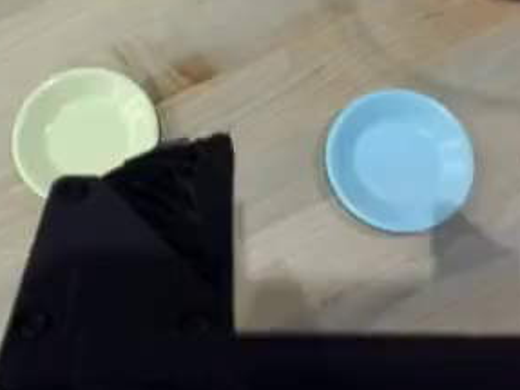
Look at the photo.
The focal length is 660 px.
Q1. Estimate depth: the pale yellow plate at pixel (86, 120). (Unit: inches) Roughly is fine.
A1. That's 15 inches.

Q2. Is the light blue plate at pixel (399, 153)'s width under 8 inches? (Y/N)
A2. Y

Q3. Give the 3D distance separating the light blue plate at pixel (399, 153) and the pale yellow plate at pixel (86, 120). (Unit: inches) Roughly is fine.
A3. Around 7 inches, point to point.

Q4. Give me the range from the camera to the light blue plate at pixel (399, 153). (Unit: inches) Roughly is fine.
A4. Its depth is about 14 inches.

